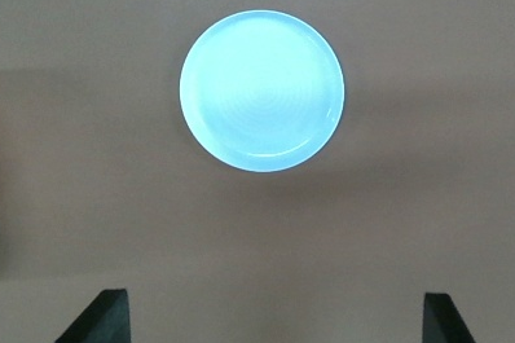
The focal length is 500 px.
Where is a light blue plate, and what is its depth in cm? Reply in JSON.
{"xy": [262, 80], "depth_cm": 57.2}
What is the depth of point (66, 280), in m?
0.62
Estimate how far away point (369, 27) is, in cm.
56.9
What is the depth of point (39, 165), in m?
0.59
